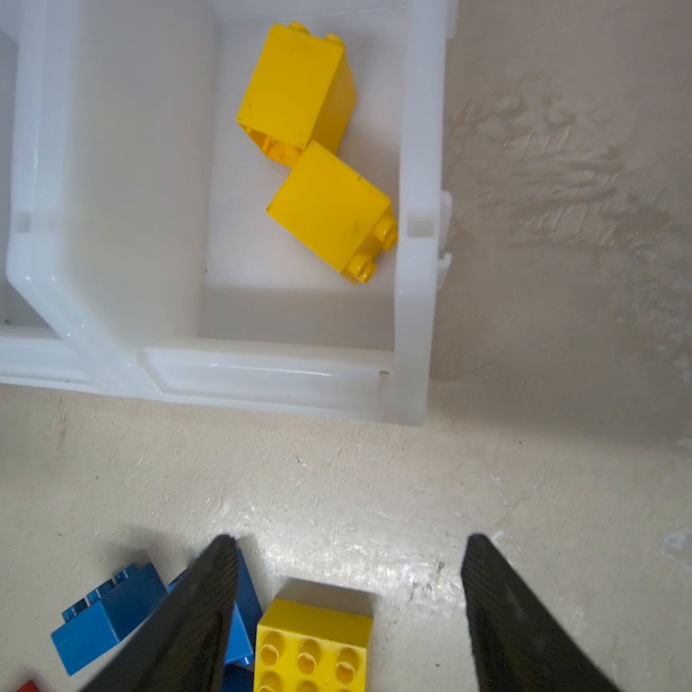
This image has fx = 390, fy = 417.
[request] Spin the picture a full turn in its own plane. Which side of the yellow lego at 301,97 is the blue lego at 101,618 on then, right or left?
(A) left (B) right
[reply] A
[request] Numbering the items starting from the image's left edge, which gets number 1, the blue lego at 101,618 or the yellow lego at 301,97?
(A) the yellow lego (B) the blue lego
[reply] B
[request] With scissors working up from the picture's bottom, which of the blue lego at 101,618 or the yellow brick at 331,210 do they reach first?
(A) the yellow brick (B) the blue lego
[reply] B
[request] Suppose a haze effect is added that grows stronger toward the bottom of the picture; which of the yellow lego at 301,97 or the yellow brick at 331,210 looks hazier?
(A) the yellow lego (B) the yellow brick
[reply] B
